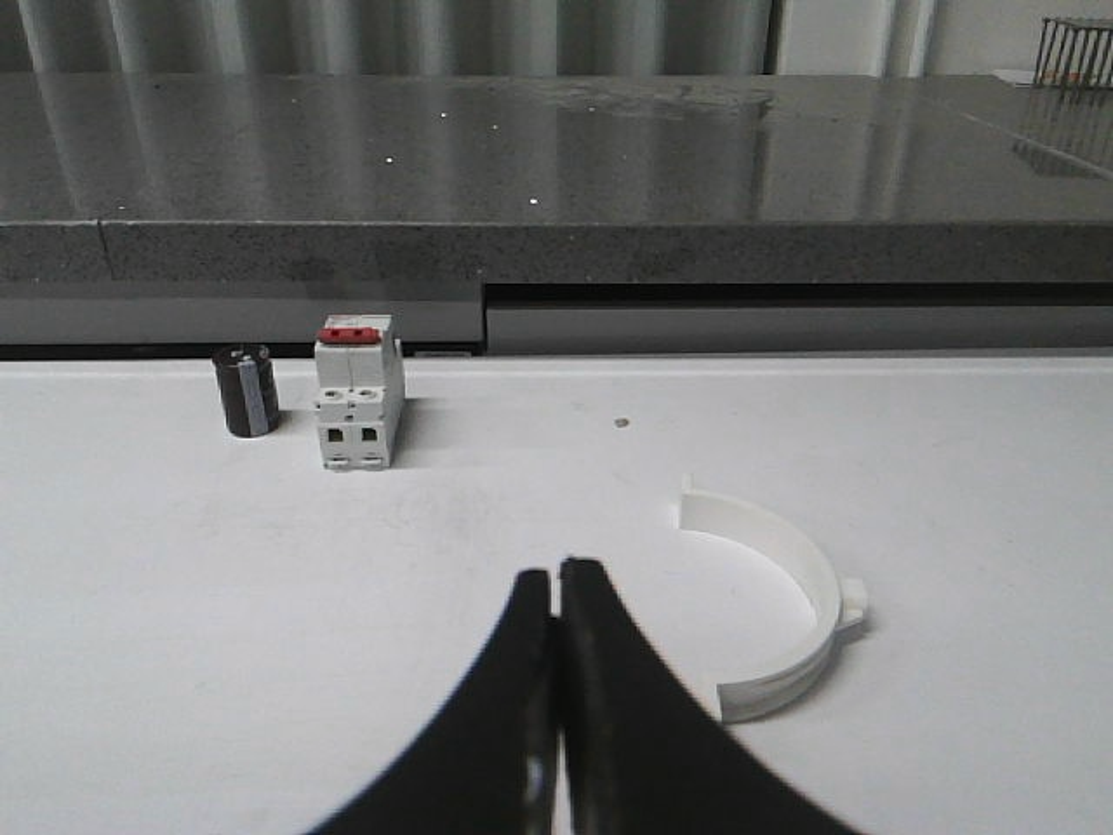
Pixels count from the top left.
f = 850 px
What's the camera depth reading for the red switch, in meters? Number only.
0.44
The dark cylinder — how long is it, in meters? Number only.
0.05
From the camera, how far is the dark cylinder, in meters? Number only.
0.48
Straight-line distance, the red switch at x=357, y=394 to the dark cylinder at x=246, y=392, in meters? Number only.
0.08
